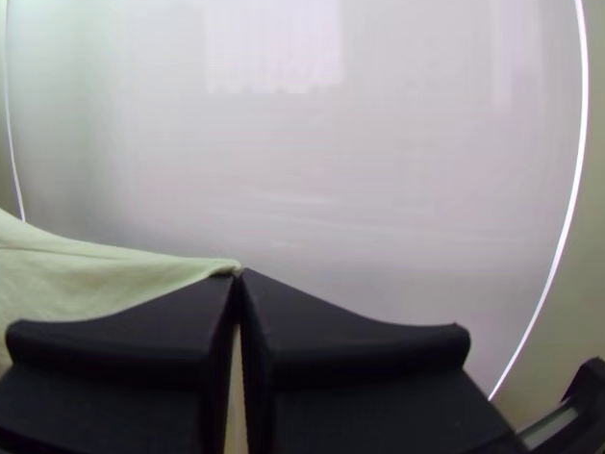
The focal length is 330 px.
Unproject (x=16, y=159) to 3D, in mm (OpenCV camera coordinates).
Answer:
(-1095, -239, 907)

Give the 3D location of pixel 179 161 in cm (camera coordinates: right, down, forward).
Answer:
(-30.5, -16.3, 77.2)

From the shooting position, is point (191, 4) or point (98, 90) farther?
point (98, 90)

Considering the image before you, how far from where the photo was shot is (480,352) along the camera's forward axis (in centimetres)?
80.3

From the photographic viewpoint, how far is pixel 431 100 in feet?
2.024

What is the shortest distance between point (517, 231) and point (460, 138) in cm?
27.1

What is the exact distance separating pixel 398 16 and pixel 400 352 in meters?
0.710

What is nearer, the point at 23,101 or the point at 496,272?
the point at 496,272

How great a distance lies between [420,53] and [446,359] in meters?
0.692

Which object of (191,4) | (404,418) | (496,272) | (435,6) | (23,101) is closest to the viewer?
(404,418)

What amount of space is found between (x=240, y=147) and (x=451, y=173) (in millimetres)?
478

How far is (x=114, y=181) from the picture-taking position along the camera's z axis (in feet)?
2.737

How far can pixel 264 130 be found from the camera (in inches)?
27.83

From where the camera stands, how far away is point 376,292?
0.794 m

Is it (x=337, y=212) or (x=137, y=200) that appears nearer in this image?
(x=337, y=212)

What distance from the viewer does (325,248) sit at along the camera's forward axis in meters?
0.780

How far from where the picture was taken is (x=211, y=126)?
72.6 cm

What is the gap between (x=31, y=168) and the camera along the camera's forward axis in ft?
2.960

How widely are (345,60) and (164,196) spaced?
0.567 m

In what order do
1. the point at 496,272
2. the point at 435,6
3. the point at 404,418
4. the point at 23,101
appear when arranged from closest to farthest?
the point at 404,418 < the point at 435,6 < the point at 496,272 < the point at 23,101

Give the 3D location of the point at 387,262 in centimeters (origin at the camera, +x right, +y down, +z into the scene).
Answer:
(20.1, 8.4, 76.2)

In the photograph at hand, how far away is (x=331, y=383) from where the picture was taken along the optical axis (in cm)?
4.2

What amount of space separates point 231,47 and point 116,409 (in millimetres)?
757
